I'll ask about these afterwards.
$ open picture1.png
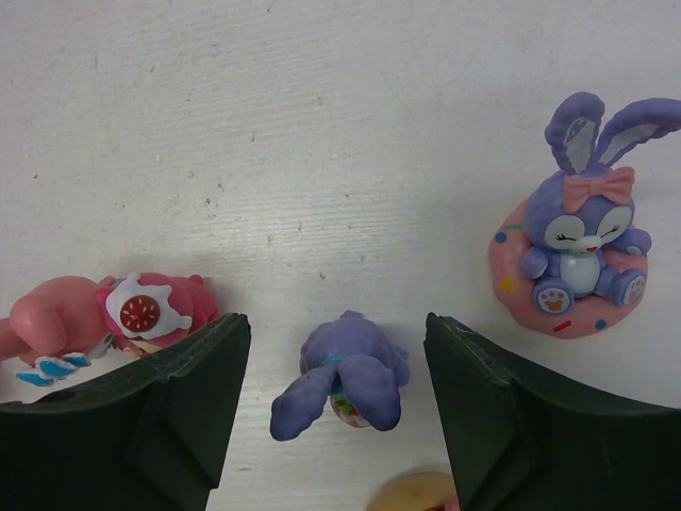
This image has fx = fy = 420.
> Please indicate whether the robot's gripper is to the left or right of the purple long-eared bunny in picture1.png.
Left
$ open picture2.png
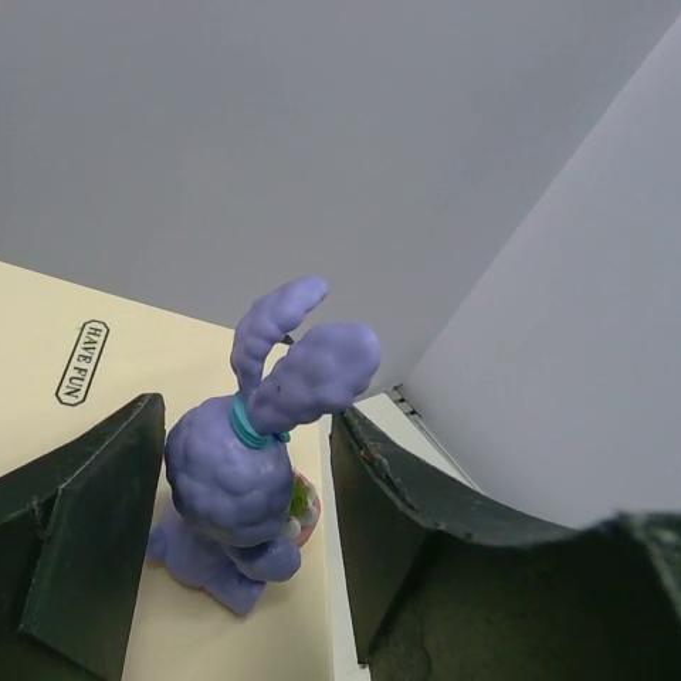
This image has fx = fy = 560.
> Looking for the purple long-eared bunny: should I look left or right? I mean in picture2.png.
Left
